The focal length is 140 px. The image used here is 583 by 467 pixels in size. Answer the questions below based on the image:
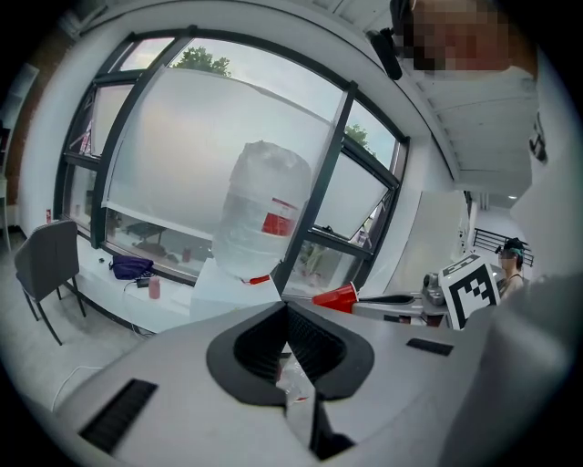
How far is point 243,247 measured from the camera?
0.37 meters

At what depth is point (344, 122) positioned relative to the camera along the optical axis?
918 millimetres

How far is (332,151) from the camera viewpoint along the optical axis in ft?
3.09

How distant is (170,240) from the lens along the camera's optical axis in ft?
2.85

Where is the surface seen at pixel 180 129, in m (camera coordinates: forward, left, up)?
(0.667, 0.775, 0.745)

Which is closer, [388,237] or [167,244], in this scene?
[167,244]

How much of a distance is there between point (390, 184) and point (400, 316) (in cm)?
164.5

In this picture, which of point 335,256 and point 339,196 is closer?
point 339,196

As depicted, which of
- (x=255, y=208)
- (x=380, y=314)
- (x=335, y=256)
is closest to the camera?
(x=380, y=314)

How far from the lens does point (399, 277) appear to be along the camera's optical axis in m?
1.06

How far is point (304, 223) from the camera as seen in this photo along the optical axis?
3.301ft

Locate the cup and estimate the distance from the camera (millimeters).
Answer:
(337,296), 211 millimeters

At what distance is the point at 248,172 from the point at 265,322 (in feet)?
1.18

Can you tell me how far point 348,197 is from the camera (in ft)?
4.25

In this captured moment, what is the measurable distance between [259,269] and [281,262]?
0.67 metres

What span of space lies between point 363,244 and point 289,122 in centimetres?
144.7

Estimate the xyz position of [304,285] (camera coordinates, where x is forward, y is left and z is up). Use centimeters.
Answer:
(145.9, -15.0, -56.3)

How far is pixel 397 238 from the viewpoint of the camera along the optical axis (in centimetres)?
119.6
